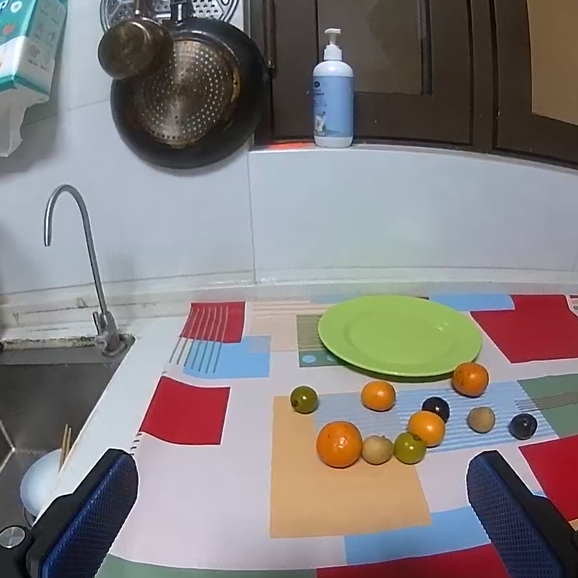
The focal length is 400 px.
### Would a gripper nudging the green plate at 384,333 straight to the image's vertical midline push it left or right? Return JSON.
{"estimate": "left"}

### When a scanner sweeps this picture from top to bottom, does it reach the large orange at 337,445 later than the white bottle at 333,78? Return JSON.
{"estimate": "yes"}

### Moving at the same steady speed straight from the camera, which could the gripper reach first, the white bottle at 333,78 or the large orange at 337,445? Return JSON.
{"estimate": "the large orange"}

